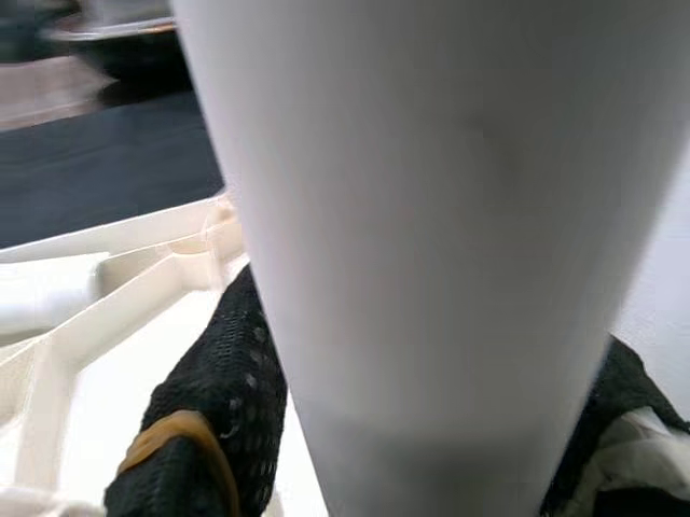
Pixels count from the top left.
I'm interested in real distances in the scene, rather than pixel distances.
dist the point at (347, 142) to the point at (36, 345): 25.3 cm
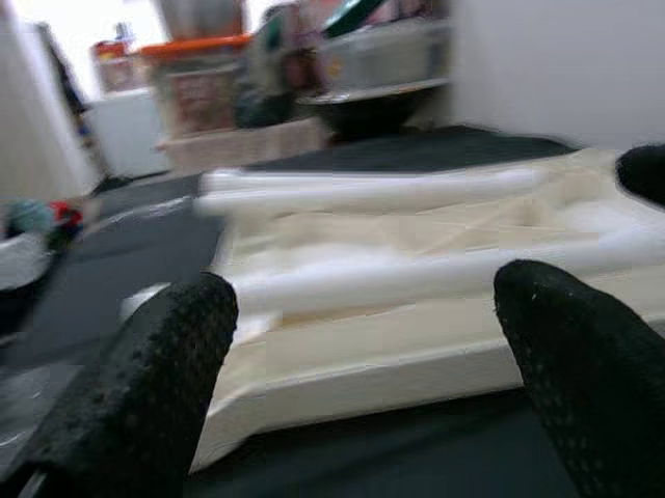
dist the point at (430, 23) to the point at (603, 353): 100.8 cm
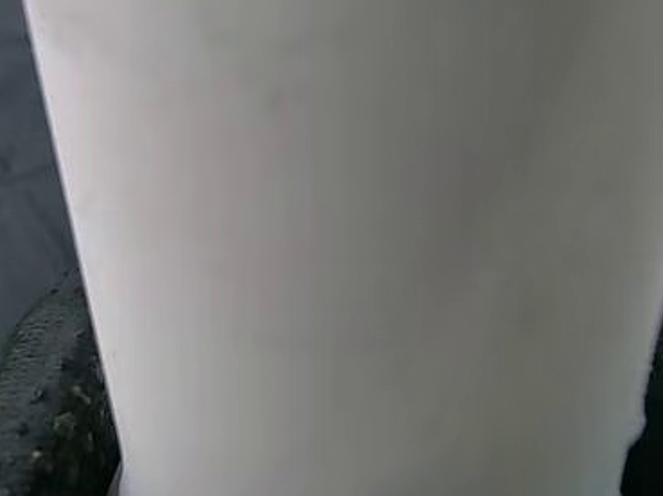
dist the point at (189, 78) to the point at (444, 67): 1.7 cm
